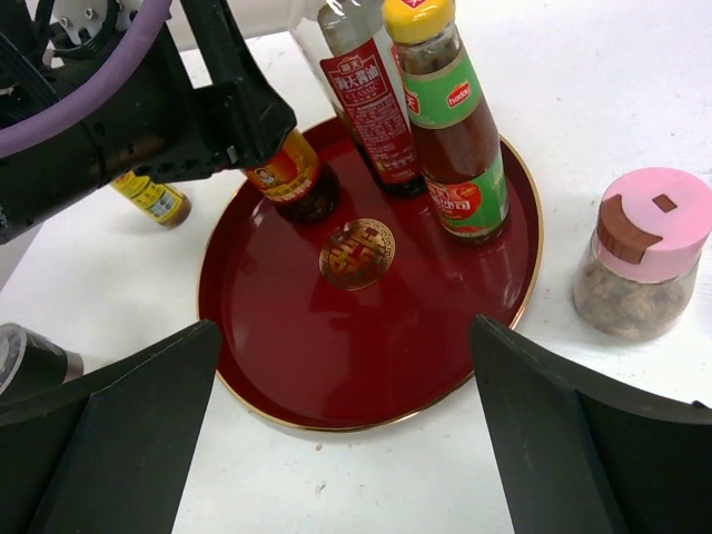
fingertip-to-round dark-red tray at 367,356 lateral offset: 0.013 m to the right
the yellow-capped sauce bottle at 451,134 distance from fingertips: 0.144 m
sideways move to the pink-capped shaker at 645,250: 0.134 m to the right
gripper advance to level with the round dark-red tray at 367,356: 0.083 m
